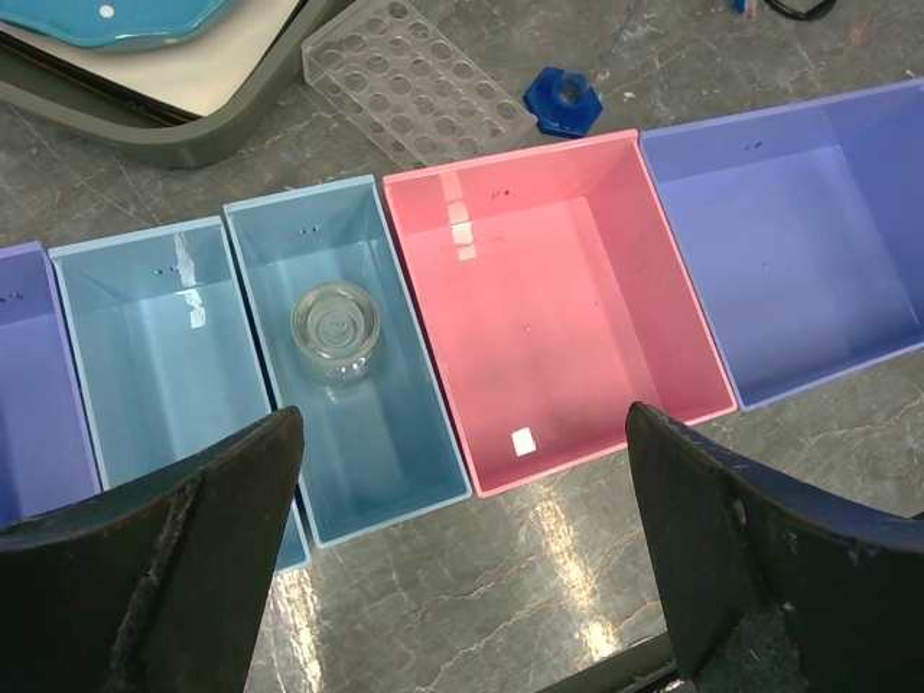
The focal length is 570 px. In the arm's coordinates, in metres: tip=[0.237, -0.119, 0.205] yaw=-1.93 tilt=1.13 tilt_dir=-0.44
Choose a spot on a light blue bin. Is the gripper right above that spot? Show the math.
Light blue bin: at (383, 461)
Going straight down, the gripper lands at: (410, 459)
Gap right in the picture ≈ -0.016 m
Gap up in the picture ≈ -0.001 m
Picture right, in the arm's axes = (cos(yaw), sin(yaw)) = (cos(-1.93), sin(-1.93)) = (-0.352, -0.936)
Picture up, in the arm's axes = (-sin(yaw), cos(yaw)) = (0.936, -0.352)
Move = gap right × picture right + gap up × picture up = -0.016 × (-0.352, -0.936) + (-0.001) × (0.936, -0.352) = (0.005, 0.015) m
New position = tip + move = (0.237, -0.119) + (0.005, 0.015) = (0.242, -0.104) m
Length of the move = √(0.005² + 0.015²) = 0.016 m
Lined up (within 0.02 m)? 0.016 < 0.02, so yes
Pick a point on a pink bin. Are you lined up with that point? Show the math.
Pink bin: at (559, 309)
Going straight down, the gripper lands at: (410, 459)
Gap right in the picture ≈ 0.094 m
Gap up in the picture ≈ 0.096 m
Picture right, in the arm's axes = (cos(yaw), sin(yaw)) = (cos(-1.93), sin(-1.93)) = (-0.352, -0.936)
Picture up, in the arm's axes = (-sin(yaw), cos(yaw)) = (0.936, -0.352)
Move = gap right × picture right + gap up × picture up = 0.094 × (-0.352, -0.936) + 0.096 × (0.936, -0.352) = (0.057, -0.122) m
New position = tip + move = (0.237, -0.119) + (0.057, -0.122) = (0.294, -0.241) m
Length of the move = √(0.057² + (-0.122)²) = 0.135 m
Lined up (within 0.02 m)? 0.135 ≥ 0.02, so no
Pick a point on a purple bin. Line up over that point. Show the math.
Purple bin: at (46, 458)
Going straight down, the gripper lands at: (410, 459)
Gap right in the picture ≈ -0.193 m
Gap up in the picture ≈ -0.002 m
Picture right, in the arm's axes = (cos(yaw), sin(yaw)) = (cos(-1.93), sin(-1.93)) = (-0.352, -0.936)
Picture up, in the arm's axes = (-sin(yaw), cos(yaw)) = (0.936, -0.352)
Move = gap right × picture right + gap up × picture up = -0.193 × (-0.352, -0.936) + (-0.002) × (0.936, -0.352) = (0.066, 0.181) m
New position = tip + move = (0.237, -0.119) + (0.066, 0.181) = (0.303, 0.062) m
Length of the move = √(0.066² + 0.181²) = 0.193 m
Lined up before moving (within 0.02 m)? 0.193 ≥ 0.02, so no
